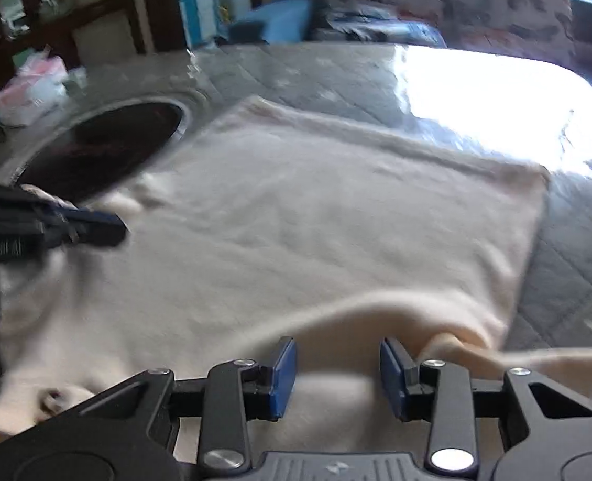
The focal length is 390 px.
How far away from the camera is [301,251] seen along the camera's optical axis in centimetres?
22.4

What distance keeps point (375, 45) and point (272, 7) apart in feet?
4.204

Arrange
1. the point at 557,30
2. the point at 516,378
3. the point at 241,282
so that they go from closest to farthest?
1. the point at 516,378
2. the point at 241,282
3. the point at 557,30

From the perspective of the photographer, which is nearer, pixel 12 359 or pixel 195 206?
pixel 12 359

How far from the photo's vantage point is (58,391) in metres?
0.168

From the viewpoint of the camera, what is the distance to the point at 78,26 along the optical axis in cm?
201.4

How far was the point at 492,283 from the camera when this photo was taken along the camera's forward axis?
0.193 m

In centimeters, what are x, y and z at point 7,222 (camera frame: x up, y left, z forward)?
(1.1, 14.8, 15.8)

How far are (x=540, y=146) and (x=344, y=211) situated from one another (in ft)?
0.669

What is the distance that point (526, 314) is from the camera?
0.583 feet

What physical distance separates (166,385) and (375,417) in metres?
0.097

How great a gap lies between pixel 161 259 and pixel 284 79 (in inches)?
12.17

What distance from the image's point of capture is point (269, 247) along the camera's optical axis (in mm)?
231

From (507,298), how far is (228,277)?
0.155m

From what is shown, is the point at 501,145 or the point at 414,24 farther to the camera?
the point at 414,24

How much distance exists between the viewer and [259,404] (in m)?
0.101

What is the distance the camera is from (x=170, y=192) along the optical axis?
288 millimetres

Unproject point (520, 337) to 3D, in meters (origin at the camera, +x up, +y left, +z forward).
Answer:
(-0.049, -0.112, 0.169)

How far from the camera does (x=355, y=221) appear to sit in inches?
9.34

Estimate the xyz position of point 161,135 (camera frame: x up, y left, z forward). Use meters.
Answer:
(0.111, 0.144, 0.388)

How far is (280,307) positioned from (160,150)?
0.801ft

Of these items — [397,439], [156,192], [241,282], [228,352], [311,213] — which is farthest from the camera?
[156,192]
